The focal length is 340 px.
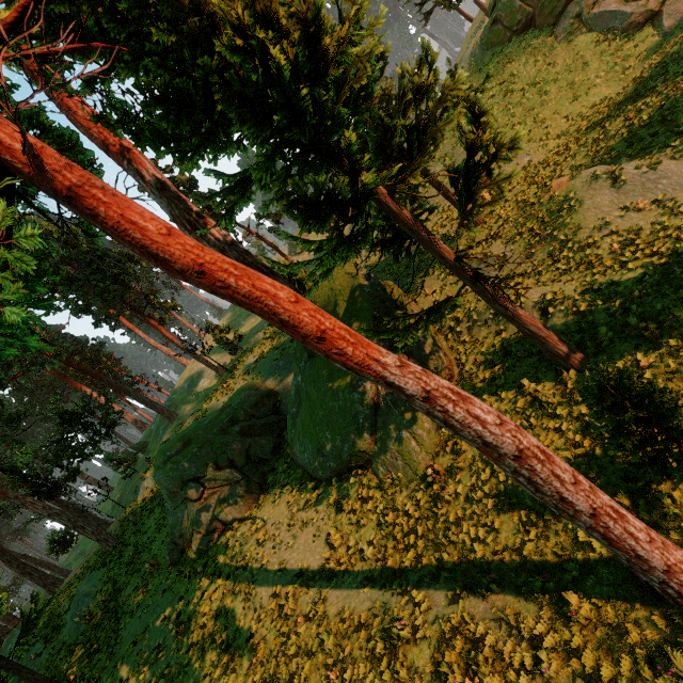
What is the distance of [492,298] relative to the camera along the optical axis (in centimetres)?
991

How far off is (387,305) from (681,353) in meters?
9.66

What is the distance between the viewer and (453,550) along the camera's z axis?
987cm

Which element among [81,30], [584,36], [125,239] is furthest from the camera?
[584,36]

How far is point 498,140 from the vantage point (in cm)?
880

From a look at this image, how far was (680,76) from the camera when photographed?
16.4 metres

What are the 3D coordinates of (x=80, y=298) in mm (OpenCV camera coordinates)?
(-24128, -3997, 31578)

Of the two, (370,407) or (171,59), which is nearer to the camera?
(171,59)

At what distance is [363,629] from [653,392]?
919cm

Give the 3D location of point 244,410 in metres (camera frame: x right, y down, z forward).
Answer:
(-5.62, 4.00, 19.86)

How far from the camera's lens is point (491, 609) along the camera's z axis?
7988 millimetres

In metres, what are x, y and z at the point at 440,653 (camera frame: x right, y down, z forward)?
(2.24, 7.10, 7.77)

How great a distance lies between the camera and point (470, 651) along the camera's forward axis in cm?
730

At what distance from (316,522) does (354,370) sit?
463 inches

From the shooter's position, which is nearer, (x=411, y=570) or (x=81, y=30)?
(x=81, y=30)

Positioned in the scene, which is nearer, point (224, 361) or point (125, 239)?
point (125, 239)

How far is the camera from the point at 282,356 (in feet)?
83.8

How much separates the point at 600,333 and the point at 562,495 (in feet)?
26.4

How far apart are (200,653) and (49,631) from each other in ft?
52.6

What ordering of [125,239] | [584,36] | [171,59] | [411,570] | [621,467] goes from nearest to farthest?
[125,239]
[171,59]
[621,467]
[411,570]
[584,36]

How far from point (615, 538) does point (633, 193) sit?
573 inches

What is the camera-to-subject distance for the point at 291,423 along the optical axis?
18.1m

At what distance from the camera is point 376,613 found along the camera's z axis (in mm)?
9586
